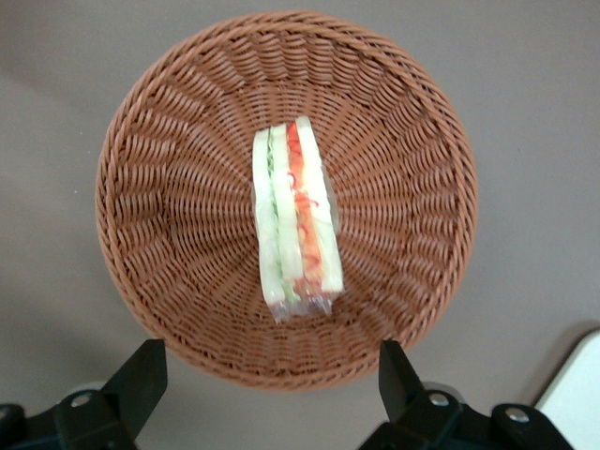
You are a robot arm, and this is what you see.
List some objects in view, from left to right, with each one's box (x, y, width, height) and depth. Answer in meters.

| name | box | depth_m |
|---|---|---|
| brown wicker basket | [96, 11, 381, 379] | 0.321 |
| wrapped sandwich | [252, 116, 91, 206] | 0.213 |
| white plastic object | [535, 330, 65, 120] | 0.363 |

